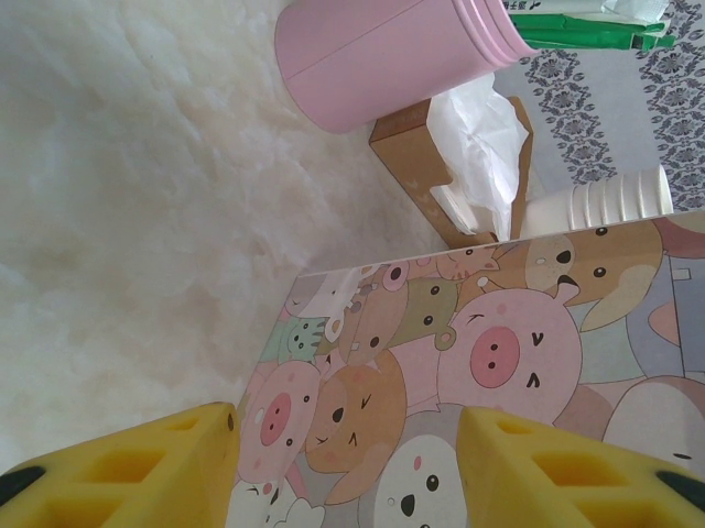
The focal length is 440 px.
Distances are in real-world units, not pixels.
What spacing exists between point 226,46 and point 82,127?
115mm

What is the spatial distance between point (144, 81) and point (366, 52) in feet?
0.44

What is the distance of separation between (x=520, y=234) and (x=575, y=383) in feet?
1.28

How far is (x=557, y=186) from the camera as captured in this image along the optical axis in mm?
807

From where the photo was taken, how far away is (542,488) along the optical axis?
2.34 inches

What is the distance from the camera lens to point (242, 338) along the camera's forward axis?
0.885 ft

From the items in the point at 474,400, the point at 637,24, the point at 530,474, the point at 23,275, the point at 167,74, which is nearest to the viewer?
the point at 530,474

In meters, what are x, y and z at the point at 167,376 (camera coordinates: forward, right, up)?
(0.231, -0.095, -0.059)

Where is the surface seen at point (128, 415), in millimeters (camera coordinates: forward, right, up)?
(214, -108, -74)

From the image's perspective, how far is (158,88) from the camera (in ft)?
0.80

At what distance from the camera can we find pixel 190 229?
250 mm

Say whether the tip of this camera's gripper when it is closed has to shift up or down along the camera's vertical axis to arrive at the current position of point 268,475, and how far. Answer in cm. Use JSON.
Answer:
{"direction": "down", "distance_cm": 7.0}

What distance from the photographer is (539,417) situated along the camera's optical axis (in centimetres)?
14.9

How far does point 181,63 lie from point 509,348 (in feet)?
0.79

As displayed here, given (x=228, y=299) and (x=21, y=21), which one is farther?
(x=228, y=299)

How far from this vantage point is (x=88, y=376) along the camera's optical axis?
203 millimetres

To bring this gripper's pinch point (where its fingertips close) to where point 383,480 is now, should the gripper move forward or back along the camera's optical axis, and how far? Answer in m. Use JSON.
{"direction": "forward", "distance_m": 0.078}

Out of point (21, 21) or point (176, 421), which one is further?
point (21, 21)

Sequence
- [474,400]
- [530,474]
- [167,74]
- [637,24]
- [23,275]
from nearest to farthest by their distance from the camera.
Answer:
1. [530,474]
2. [474,400]
3. [23,275]
4. [637,24]
5. [167,74]

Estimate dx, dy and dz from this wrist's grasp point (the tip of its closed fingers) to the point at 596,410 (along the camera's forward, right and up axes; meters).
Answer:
(0.046, 0.081, -0.012)

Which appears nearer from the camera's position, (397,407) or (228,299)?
(397,407)

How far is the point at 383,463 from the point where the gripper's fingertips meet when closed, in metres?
0.10

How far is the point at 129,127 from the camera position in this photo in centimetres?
22.9

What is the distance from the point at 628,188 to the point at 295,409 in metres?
0.40

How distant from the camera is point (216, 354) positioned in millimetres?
255

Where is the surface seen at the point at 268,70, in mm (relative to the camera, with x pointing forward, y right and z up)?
(307, -55, 140)
